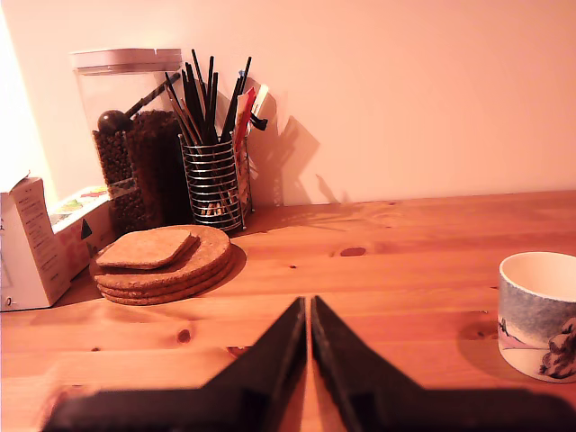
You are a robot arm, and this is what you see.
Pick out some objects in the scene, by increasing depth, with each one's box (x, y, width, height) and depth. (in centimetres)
ceramic mug: [499, 252, 77, 130]; 30.6 cm
round cork trivet: [96, 254, 135, 45]; 47.9 cm
white cardboard box: [0, 177, 70, 134]; 47.9 cm
round cork trivet: [101, 259, 133, 47]; 48.7 cm
round cork trivet: [90, 225, 140, 65]; 54.0 cm
white cardboard box: [49, 186, 66, 93]; 56.5 cm
coffee bean container: [71, 49, 123, 186]; 56.7 cm
red packet: [234, 87, 22, 64]; 58.8 cm
black chopstick: [220, 77, 22, 66]; 60.0 cm
black chopstick: [209, 72, 10, 73]; 60.2 cm
metal wire utensil holder: [179, 135, 73, 96]; 60.5 cm

